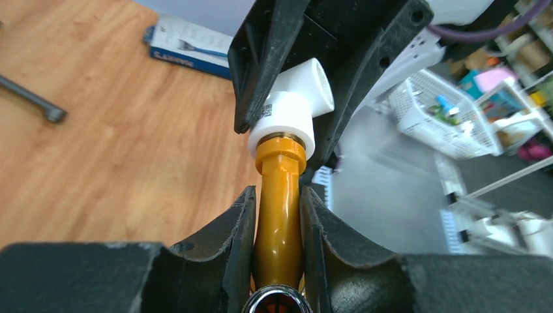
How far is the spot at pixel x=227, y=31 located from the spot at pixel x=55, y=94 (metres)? About 0.438 metres.
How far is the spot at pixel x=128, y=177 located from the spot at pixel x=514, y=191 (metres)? About 3.492 metres.
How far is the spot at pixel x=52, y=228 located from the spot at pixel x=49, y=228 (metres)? About 0.003 metres.
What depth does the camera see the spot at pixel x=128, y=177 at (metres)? About 0.435 metres.
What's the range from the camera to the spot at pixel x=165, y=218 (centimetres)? About 42.8 centimetres.
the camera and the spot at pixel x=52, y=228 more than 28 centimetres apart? Yes.
